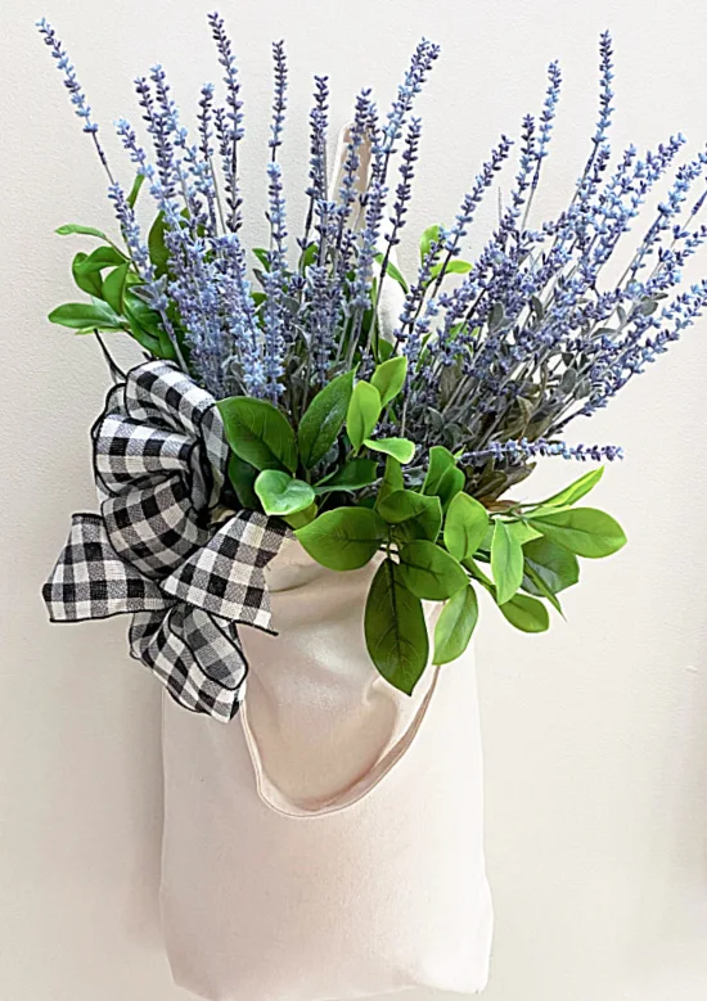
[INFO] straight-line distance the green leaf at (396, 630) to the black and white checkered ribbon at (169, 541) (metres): 0.17
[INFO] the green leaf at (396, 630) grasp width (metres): 0.04
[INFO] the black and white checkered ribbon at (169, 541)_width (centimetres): 16
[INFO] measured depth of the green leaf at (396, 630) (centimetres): 116
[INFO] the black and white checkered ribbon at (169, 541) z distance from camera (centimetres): 116
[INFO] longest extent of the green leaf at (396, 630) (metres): 0.10
